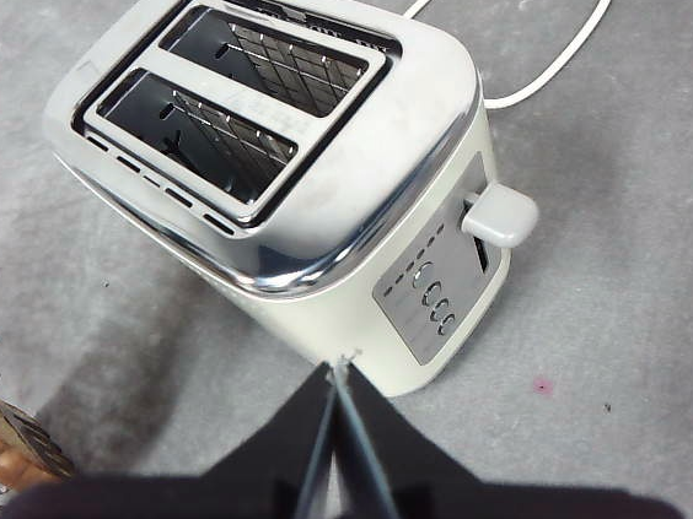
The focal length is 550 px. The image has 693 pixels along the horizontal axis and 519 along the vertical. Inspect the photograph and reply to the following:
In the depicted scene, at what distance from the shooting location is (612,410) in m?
0.323

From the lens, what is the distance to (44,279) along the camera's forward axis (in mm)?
535

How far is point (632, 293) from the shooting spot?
1.148ft

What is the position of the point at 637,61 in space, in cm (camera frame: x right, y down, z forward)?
(22.4, -15.2, 43.0)

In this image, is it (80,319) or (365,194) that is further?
(80,319)

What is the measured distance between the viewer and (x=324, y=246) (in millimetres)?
220

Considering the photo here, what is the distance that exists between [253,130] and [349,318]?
0.108 m

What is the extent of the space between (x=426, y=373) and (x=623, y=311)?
13.0cm

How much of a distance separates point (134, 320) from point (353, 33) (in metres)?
0.317

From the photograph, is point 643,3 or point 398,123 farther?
point 643,3

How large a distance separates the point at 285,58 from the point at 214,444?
0.876ft

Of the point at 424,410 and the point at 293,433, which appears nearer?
the point at 293,433

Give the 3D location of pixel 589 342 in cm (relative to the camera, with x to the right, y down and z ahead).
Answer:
(15.1, 5.2, 34.5)

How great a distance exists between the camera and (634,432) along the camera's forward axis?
0.314 meters

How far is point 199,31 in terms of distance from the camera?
1.112ft

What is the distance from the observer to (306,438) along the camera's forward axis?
0.298ft

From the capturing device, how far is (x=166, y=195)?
261mm

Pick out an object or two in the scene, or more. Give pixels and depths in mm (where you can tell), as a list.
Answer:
- button [424, 275]: 263 mm
- toaster [311, 157]: 243 mm
- white cable [559, 64]
